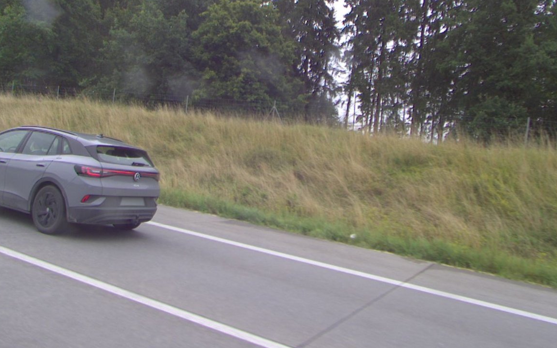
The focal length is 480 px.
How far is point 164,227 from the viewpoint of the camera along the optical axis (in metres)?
6.49

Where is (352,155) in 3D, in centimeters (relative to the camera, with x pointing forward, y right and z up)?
(1801, 276, 67)

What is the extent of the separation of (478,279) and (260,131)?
13567mm

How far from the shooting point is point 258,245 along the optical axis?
8984 millimetres

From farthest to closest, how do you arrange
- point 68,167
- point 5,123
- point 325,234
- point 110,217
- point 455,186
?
point 5,123
point 455,186
point 325,234
point 68,167
point 110,217

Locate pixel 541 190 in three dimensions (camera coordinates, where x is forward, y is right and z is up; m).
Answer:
(14.87, 8.01, -0.49)

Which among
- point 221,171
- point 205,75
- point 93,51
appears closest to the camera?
point 221,171

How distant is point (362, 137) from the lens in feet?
63.4

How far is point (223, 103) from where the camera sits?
30.5 metres

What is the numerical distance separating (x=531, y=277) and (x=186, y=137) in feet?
50.7

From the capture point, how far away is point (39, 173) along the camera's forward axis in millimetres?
7305

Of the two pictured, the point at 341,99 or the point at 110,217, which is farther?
the point at 341,99

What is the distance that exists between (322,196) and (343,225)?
13.1ft

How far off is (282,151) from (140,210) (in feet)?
44.1

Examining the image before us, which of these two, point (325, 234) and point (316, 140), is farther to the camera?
point (316, 140)

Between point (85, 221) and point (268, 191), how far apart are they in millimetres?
9916

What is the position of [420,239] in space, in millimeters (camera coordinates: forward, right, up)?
(11454, 3364, -1494)

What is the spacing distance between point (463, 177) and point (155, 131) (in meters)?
13.7

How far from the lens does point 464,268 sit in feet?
32.8

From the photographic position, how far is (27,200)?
743 centimetres

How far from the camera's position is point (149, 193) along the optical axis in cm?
636

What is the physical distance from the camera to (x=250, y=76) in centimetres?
3047
